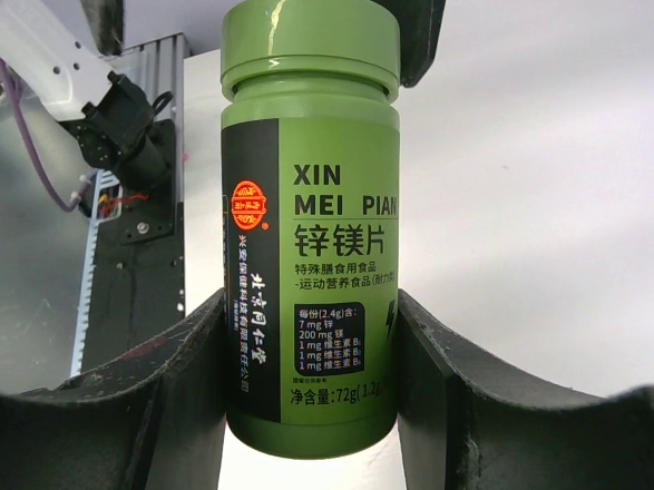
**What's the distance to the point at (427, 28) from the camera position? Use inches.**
Somewhere near 5.1 inches.

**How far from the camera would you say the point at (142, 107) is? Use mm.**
Close to 483 millimetres.

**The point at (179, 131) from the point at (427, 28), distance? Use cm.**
That's roughly 55.3 centimetres.

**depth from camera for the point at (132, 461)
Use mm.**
Maybe 65 millimetres.

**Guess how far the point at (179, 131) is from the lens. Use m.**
Maybe 0.618 metres.

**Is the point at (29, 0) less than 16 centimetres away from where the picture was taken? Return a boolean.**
false

